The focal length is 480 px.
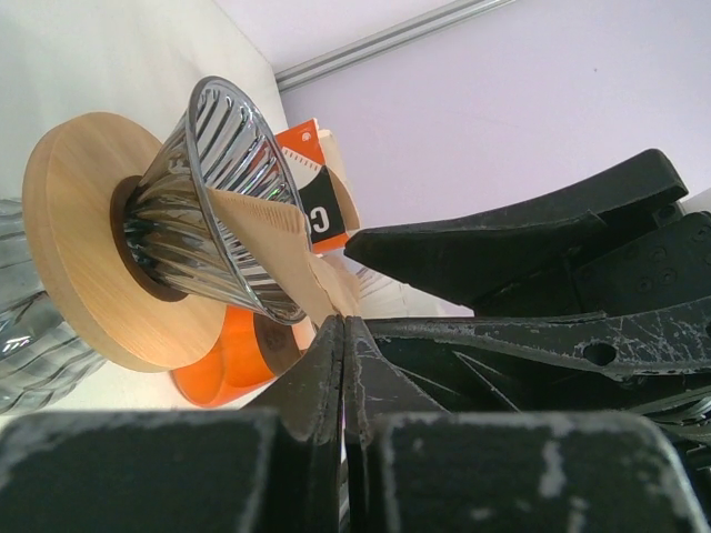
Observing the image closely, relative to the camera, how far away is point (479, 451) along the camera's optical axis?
0.032m

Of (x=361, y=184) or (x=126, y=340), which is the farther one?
(x=361, y=184)

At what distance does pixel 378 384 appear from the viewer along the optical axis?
0.294 feet

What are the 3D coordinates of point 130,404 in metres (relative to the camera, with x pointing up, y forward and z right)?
(-0.093, 0.318, -0.152)

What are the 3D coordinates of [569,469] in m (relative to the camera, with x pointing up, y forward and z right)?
(-0.013, 0.032, 0.014)

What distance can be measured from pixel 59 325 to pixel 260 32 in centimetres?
75.6

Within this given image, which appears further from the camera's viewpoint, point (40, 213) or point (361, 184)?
point (361, 184)

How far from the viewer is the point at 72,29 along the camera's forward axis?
1.216 ft

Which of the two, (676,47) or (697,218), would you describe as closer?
(697,218)

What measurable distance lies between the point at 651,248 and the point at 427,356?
9.1 centimetres

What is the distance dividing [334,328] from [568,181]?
83.4cm

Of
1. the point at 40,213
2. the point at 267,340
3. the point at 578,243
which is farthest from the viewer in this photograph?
the point at 267,340

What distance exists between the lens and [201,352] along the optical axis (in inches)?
9.02

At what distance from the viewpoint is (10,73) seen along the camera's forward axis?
29.9cm

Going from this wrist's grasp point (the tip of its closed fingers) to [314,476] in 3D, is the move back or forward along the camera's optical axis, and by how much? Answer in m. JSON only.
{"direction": "back", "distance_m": 0.100}

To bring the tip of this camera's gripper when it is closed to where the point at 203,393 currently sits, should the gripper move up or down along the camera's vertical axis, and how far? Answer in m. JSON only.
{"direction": "down", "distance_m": 0.085}

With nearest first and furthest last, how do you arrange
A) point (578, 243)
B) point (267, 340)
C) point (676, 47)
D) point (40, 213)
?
point (40, 213) → point (578, 243) → point (267, 340) → point (676, 47)

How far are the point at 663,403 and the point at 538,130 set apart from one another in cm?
80.9

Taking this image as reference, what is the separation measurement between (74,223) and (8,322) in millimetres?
42

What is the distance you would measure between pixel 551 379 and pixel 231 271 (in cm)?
12.0

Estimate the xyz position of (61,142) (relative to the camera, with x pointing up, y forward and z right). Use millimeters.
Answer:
(47, 178, -111)

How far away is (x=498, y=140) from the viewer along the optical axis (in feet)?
2.889

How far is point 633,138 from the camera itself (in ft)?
2.726

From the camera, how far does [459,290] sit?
0.675 feet

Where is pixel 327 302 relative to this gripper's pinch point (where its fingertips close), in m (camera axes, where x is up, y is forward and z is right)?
(0.006, 0.011, -0.006)

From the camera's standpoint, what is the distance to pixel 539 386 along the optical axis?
16.8cm

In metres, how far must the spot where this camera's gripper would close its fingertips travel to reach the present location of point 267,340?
0.223
